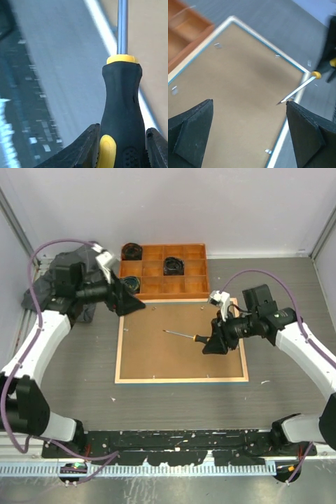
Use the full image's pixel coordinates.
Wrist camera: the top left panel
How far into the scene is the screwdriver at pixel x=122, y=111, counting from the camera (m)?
0.109 m
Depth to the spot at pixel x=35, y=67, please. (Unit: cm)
43.7 cm
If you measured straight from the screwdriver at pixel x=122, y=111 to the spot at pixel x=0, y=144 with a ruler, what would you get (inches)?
16.1 in
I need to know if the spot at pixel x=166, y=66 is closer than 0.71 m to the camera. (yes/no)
yes
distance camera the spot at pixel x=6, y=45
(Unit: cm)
48.3 cm
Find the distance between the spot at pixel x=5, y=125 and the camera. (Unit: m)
0.463 m
